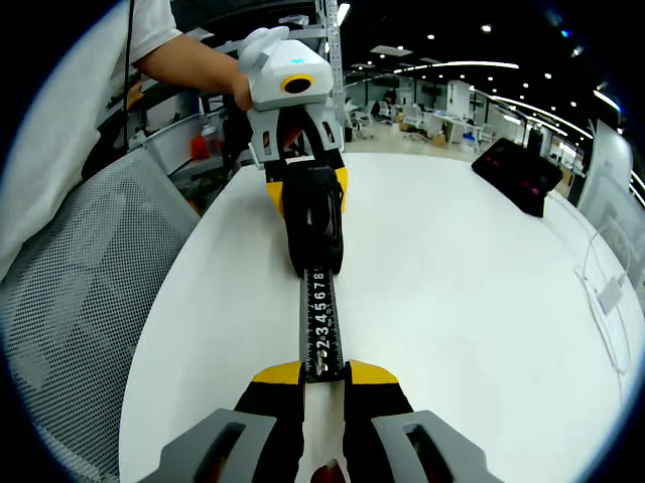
Prompt: what depth is the blade at pixel (320, 324) at
(a) 256 mm (b) 70 mm (c) 491 mm (d) 134 mm
Response: (d) 134 mm

Prompt: Would you say pixel (162, 308) lies more than 330 mm from where the camera is?
(a) No (b) Yes
Response: (a) No

Prompt: If you measured straight from the blade at pixel (320, 324) to pixel (200, 261) with a ruler, what would you get?
(a) 161 mm (b) 83 mm
Response: (a) 161 mm

Prompt: camera to the case at pixel (313, 222) distance pls
(a) 104 mm (b) 159 mm
Response: (b) 159 mm

Prompt: 100 mm — is pixel (200, 261) closer than that to the camera?
(a) Yes (b) No
Response: (b) No

Prompt: So how far is the case at pixel (313, 222) from pixel (162, 308)?
(a) 170 mm (b) 30 mm (c) 95 mm (d) 53 mm
Response: (a) 170 mm

Prompt: Can you measure pixel (491, 243) to pixel (179, 344)?
(a) 713 mm (b) 347 mm
Response: (b) 347 mm

Prompt: does pixel (491, 243) sit further than 300 mm away from the lens
(a) Yes (b) No
Response: (b) No

